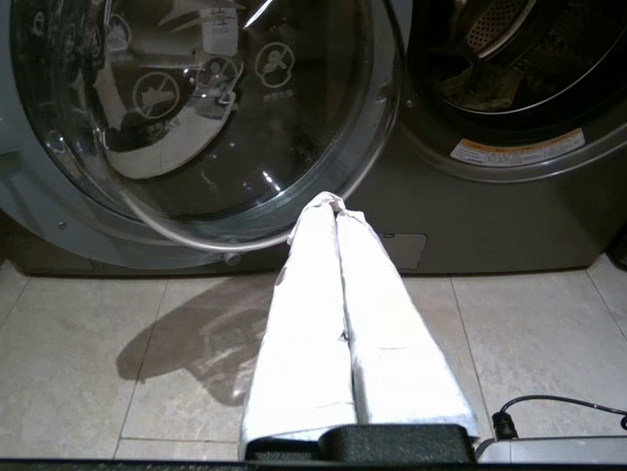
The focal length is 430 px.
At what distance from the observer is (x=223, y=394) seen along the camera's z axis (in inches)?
31.92

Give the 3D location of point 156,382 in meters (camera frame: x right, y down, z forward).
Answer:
(-0.313, 0.291, 0.827)

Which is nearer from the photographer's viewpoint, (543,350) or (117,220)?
(117,220)

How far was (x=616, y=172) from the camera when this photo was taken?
830mm

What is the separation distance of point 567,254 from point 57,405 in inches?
44.30

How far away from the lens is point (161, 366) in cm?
84.9

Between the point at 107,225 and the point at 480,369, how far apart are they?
73.9 cm

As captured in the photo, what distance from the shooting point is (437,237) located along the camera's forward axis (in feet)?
3.031

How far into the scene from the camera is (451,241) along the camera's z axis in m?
0.932

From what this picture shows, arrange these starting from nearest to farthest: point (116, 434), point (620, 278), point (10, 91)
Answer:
point (10, 91) < point (116, 434) < point (620, 278)

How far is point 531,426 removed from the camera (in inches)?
30.70

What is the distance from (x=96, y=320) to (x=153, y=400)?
0.809 feet

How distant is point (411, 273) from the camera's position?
1.003 meters

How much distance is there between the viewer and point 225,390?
0.817 meters

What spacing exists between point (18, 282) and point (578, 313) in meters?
1.300

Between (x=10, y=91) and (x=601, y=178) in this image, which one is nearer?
(x=10, y=91)

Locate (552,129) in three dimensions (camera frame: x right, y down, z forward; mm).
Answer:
(437, -195, 800)

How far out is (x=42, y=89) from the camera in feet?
1.250

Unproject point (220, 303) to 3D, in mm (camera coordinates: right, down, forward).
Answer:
(-213, 154, 958)

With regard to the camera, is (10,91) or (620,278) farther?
(620,278)

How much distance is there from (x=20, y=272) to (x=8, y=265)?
6.6cm

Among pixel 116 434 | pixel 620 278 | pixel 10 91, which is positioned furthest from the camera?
pixel 620 278

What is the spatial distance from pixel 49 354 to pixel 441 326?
2.736 feet
